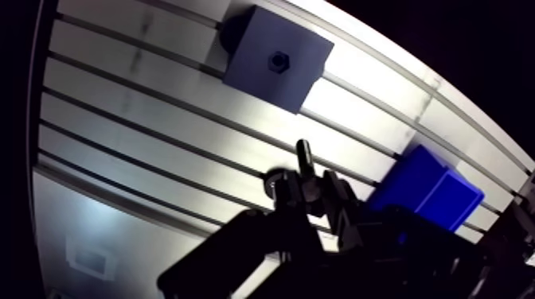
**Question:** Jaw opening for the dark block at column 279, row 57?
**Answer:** That'd be about 7.4 cm.

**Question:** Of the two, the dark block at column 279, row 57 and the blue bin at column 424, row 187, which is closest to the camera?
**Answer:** Pretty sure it's the dark block.

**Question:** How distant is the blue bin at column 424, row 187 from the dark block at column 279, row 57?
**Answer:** Somewhere around 23.5 cm.

